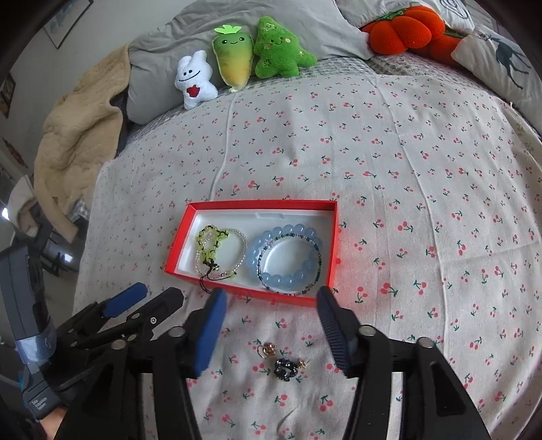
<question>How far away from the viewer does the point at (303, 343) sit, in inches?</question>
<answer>In camera coordinates, the point at (303, 343) has a depth of 7.2 in.</answer>
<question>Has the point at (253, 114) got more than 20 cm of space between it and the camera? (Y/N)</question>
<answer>Y</answer>
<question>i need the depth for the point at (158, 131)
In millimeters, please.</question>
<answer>Seen from the camera, the point at (158, 131) lies at a depth of 417 mm.</answer>
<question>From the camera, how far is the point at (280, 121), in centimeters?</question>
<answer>Looking through the camera, the point at (280, 121) is about 31.3 cm away.</answer>
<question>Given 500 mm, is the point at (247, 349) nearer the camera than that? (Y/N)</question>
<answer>Y</answer>
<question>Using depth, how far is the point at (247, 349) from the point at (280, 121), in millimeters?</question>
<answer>The distance from the point at (247, 349) to the point at (280, 121) is 337 mm.</answer>
